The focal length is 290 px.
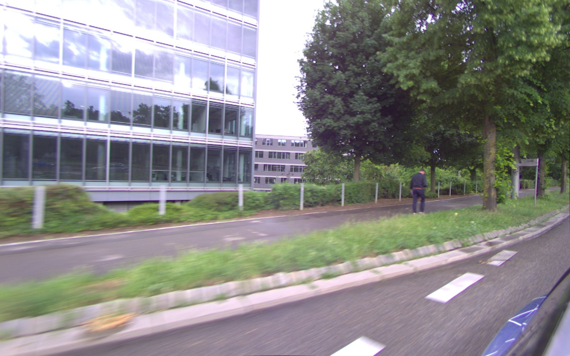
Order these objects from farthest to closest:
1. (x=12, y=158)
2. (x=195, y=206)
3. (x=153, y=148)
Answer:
1. (x=153, y=148)
2. (x=12, y=158)
3. (x=195, y=206)

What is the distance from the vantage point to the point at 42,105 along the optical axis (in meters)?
19.3

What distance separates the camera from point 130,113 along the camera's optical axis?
21.9 m

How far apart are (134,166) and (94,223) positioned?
55.3 ft

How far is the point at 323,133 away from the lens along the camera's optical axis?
17.1m

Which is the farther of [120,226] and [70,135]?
[70,135]

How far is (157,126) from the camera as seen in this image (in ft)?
92.2

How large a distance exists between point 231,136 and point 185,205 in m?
17.1

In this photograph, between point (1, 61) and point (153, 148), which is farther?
point (153, 148)

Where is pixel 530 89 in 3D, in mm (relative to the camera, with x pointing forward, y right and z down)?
(9477, 8025, -2641)

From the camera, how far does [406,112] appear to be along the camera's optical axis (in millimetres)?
15419

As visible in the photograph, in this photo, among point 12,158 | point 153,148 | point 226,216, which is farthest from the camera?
point 153,148

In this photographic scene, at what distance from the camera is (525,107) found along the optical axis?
427 inches

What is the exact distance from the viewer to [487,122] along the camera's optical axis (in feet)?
37.0

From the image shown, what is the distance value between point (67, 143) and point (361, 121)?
63.7 ft

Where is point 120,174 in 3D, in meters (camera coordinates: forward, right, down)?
(21.64, -11.82, 0.02)

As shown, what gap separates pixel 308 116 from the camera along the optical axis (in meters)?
15.1

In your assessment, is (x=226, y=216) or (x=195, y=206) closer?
(x=226, y=216)

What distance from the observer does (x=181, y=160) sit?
2423 cm

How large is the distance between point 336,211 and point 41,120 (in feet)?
66.2

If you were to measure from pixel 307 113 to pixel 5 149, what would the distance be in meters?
19.1

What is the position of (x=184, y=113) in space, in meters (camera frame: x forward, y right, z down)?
(29.33, -9.66, -5.84)

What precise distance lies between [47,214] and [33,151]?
2275 centimetres
